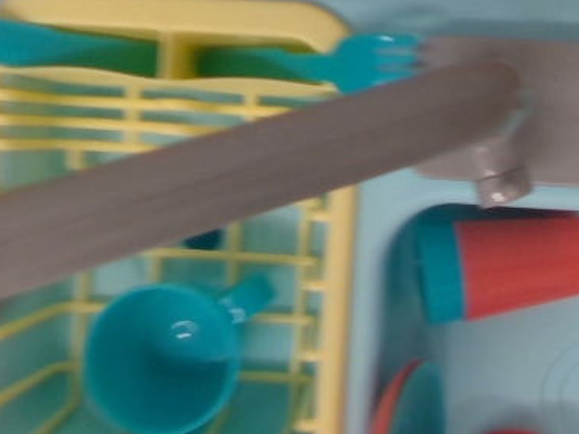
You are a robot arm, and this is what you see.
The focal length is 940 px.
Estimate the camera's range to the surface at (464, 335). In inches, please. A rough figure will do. 16 in.
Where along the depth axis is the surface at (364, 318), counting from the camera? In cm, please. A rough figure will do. 34 cm.
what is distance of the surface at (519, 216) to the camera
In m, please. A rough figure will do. 0.38 m.
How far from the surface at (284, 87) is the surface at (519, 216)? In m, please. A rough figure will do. 0.11 m.
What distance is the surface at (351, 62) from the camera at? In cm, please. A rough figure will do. 33 cm.
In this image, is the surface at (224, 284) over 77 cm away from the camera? No.
